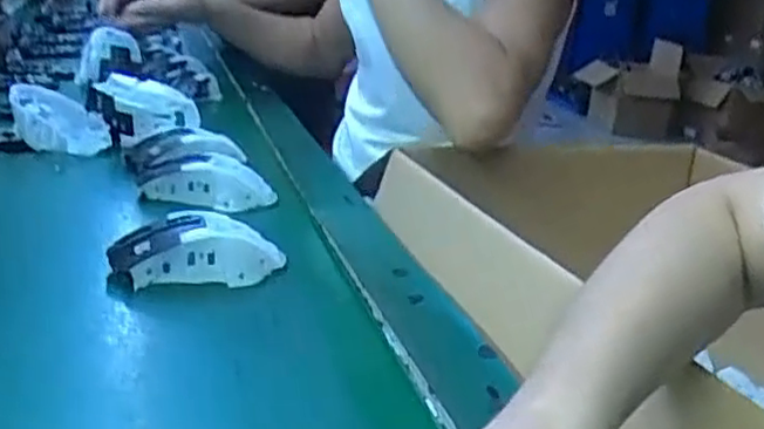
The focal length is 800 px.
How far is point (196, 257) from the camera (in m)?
0.514
